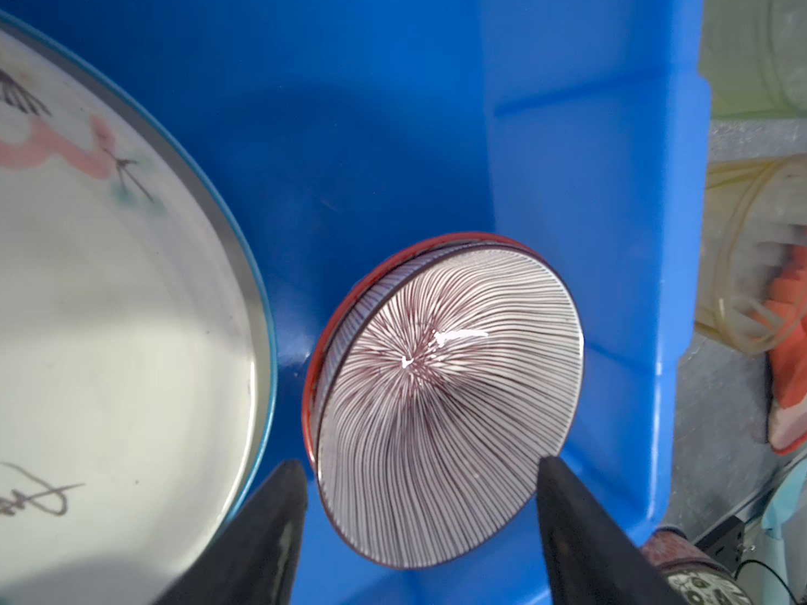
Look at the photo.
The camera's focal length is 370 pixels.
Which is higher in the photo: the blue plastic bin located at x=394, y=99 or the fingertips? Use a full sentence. The blue plastic bin located at x=394, y=99 is higher in the photo.
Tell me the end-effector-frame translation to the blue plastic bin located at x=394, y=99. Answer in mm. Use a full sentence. In the end effector's frame, the offset from the fingertips to the blue plastic bin located at x=394, y=99 is 7 mm to the left, 78 mm up and 123 mm forward.
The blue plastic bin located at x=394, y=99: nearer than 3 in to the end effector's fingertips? no
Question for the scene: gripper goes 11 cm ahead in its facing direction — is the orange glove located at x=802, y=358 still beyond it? yes
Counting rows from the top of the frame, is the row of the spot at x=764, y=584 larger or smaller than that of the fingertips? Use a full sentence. The row number is larger for the spot at x=764, y=584.
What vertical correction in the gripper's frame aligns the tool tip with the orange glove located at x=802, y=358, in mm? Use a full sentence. For the arm to point straight at the orange glove located at x=802, y=358, its up/down shift in the gripper frame is 134 mm down.
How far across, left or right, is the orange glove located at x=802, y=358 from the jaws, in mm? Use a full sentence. Seen from the wrist camera, the orange glove located at x=802, y=358 is offset from the fingertips by 365 mm to the right.
